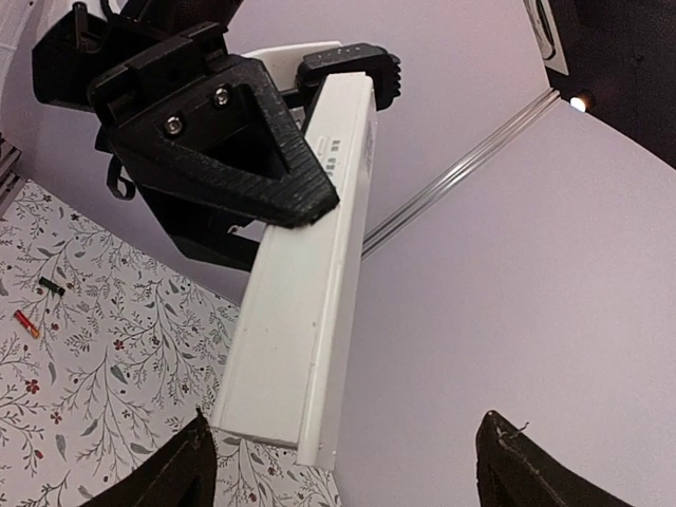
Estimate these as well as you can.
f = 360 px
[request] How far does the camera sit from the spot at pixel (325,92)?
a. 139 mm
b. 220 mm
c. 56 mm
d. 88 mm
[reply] a. 139 mm
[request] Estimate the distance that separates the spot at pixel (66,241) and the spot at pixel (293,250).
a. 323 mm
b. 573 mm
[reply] b. 573 mm
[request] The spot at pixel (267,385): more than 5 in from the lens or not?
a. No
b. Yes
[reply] a. No
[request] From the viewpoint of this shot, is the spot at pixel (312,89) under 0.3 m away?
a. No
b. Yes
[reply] b. Yes
